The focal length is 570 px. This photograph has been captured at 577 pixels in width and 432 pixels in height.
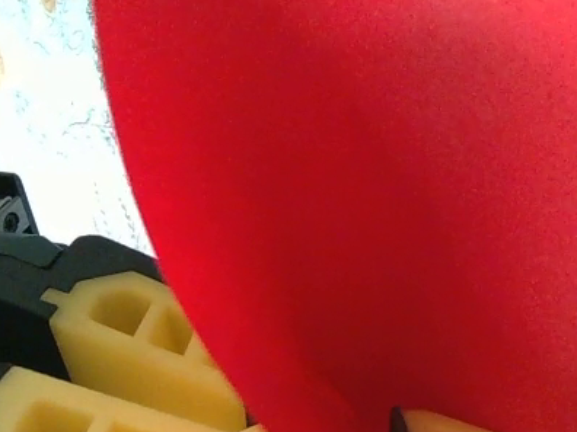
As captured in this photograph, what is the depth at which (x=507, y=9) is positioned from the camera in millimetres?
64

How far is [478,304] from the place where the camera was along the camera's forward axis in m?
0.075

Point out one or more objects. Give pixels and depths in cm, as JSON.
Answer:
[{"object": "paper plane", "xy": [464, 162], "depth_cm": 7.3}]

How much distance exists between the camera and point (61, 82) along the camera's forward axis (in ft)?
0.867

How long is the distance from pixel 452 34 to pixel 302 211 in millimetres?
33

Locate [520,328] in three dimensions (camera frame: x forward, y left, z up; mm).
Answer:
(71, -30, -15)

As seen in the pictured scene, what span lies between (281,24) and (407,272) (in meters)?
0.040

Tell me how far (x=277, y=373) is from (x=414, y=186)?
0.110 feet

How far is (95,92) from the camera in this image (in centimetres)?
22.1

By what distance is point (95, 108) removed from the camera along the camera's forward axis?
0.226 meters

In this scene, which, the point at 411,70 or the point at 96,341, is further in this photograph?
the point at 96,341

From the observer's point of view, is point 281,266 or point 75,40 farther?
point 75,40

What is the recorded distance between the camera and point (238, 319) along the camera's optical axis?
8.2 cm

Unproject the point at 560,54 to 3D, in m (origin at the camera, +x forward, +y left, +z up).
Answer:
(0.060, -0.030, 0.018)

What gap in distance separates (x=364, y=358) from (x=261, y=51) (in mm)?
49

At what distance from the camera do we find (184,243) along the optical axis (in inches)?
3.01

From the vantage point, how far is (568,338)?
0.065 meters

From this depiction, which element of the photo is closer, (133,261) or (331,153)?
(331,153)
